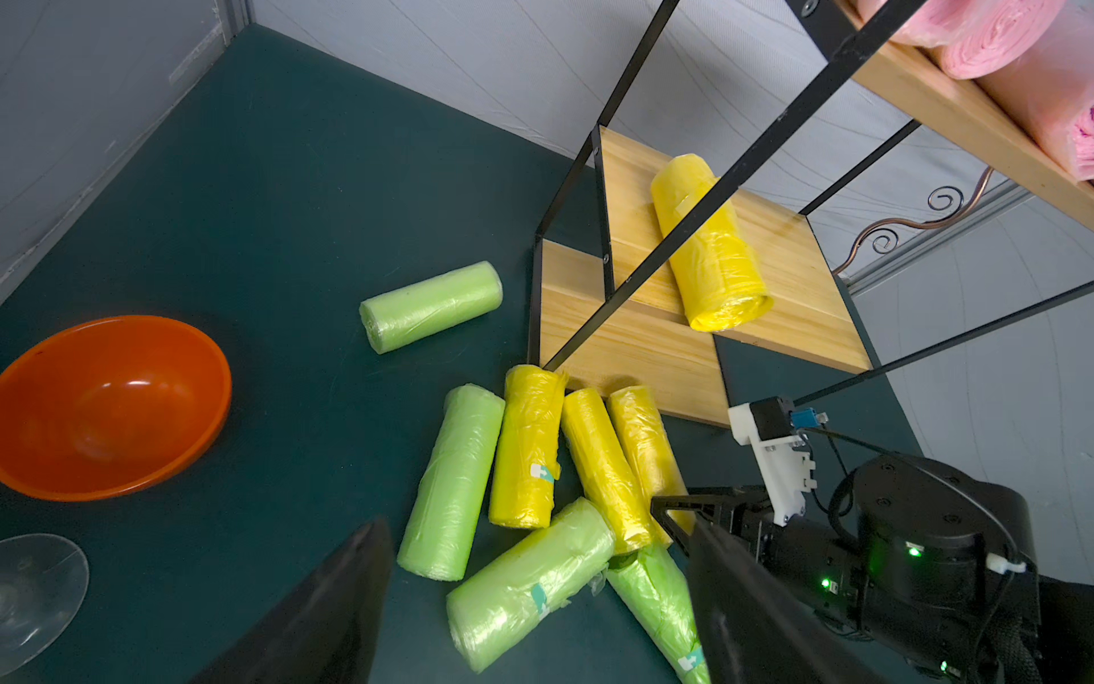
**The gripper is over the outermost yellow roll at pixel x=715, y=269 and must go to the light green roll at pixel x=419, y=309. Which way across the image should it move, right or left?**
left

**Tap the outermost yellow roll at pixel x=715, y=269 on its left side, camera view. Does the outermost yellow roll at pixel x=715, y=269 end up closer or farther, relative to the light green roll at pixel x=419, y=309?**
farther

